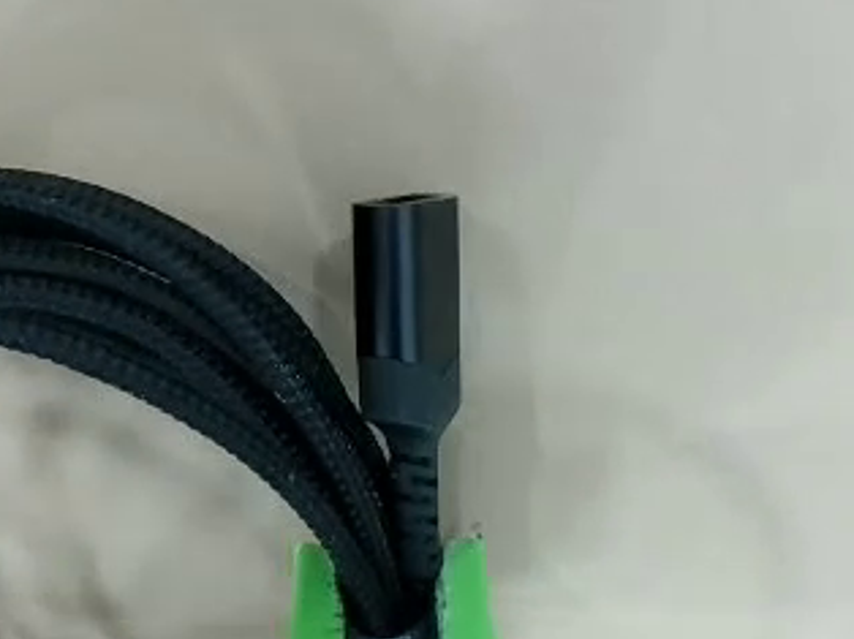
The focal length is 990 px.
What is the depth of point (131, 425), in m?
0.16
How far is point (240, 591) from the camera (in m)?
0.17
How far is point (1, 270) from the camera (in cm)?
12.7
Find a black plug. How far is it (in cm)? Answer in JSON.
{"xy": [403, 235], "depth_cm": 13.2}
